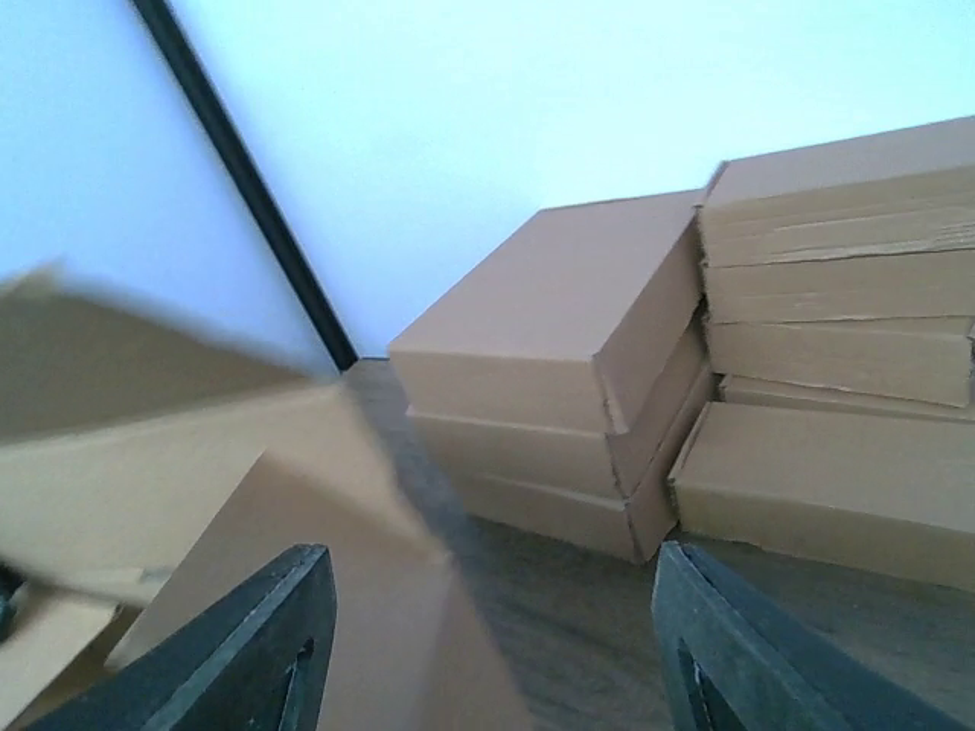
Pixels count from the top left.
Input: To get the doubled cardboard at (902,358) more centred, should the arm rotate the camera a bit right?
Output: Yes.
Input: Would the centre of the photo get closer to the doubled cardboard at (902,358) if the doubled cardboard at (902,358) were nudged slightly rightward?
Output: No.
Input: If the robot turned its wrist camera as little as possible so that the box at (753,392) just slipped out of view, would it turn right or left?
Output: Left.
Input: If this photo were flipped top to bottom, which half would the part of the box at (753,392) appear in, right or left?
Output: Right.
